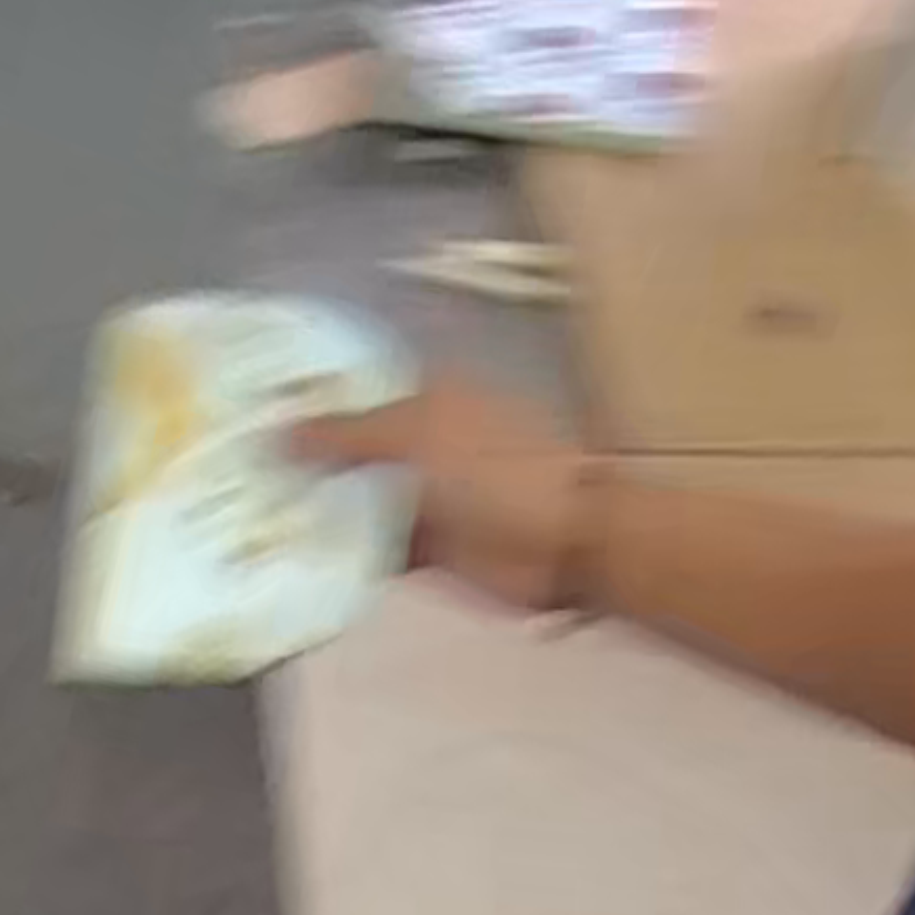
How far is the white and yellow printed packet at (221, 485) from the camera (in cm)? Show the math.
Edges: (228, 291), (228, 683)
Actual span: about 15.0 cm
Span in pixels = 683 - 291 = 392 px
Focal length: about 1450 px
Depth = focal length * actual span / span in pixels = 1450 * 15.0 / 392 = 55.5 cm
